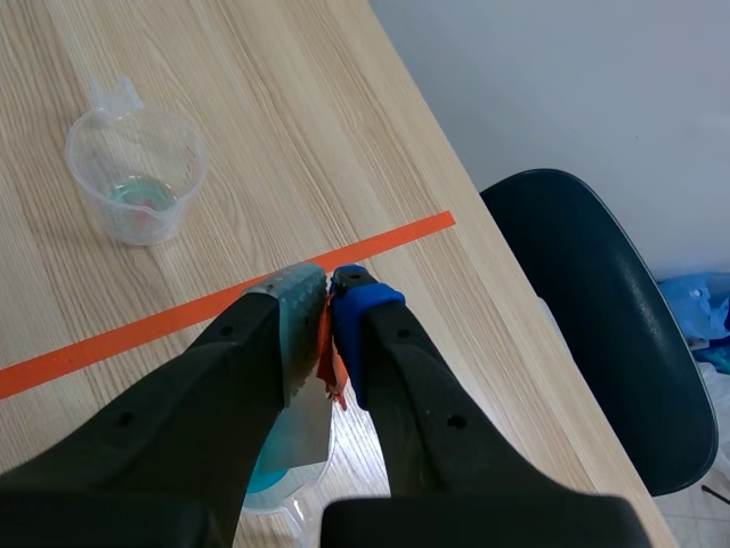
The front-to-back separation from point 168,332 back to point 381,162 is 6.4 inches.
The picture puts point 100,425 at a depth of 2.5 inches.
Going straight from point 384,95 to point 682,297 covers 63.1 inches.
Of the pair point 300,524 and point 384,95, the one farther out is point 384,95.
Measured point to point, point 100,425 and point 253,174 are 16.4 inches apart.
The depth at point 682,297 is 64.8 inches.
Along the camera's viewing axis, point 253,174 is 17.8 inches out.
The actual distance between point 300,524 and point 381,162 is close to 15.0 inches.
